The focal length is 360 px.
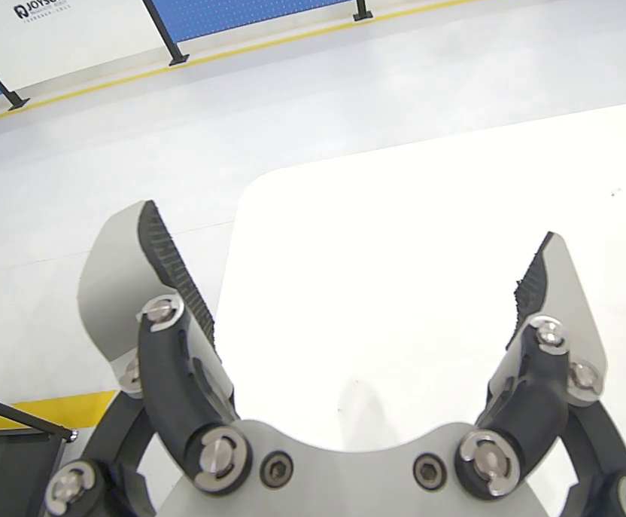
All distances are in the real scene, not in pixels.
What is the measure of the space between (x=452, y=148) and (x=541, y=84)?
159.0cm

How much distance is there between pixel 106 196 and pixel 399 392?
6.379ft

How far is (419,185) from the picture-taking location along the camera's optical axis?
37.8 centimetres

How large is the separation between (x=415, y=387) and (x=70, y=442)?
119.9 centimetres

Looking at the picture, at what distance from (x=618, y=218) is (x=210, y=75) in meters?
2.625

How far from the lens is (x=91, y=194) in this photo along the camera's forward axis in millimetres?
1870

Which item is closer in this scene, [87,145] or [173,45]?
[87,145]

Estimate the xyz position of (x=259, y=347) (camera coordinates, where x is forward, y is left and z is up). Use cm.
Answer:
(31.2, 4.4, -7.3)

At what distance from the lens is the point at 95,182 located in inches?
76.44

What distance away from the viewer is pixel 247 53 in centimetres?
251.4

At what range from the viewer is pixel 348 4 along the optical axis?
7.938 ft

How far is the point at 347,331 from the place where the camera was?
30.0cm

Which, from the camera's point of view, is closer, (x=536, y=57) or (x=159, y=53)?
(x=536, y=57)

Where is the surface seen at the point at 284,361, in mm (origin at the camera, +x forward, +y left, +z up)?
(299, 22, -81)

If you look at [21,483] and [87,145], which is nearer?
[21,483]

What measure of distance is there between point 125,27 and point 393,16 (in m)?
1.901

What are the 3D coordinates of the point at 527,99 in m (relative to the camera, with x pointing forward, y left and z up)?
(1.468, -0.971, 0.719)

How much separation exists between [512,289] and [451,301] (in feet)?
0.165

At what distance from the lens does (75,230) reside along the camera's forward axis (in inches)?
67.78

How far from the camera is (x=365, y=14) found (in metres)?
2.422

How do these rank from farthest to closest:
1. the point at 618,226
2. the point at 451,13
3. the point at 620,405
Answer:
the point at 451,13, the point at 618,226, the point at 620,405

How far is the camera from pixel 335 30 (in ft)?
7.975

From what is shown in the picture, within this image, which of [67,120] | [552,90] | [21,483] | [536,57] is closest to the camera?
[21,483]
